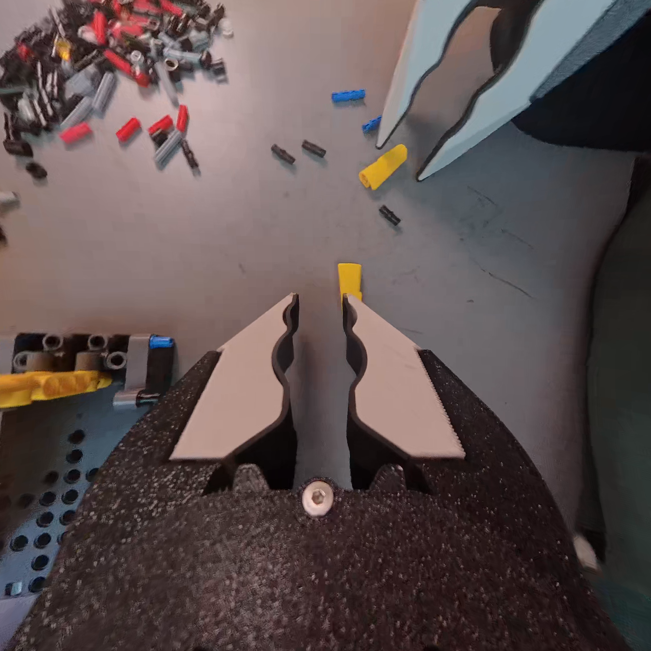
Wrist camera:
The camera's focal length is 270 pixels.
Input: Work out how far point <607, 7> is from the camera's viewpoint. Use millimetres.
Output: 119 millimetres
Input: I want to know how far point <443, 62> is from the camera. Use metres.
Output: 0.212 metres
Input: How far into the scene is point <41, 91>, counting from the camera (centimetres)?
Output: 14.9 centimetres
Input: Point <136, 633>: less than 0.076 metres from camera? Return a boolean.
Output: true
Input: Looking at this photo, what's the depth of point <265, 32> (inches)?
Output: 7.3 inches
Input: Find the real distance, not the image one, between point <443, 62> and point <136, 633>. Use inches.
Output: 12.8 inches
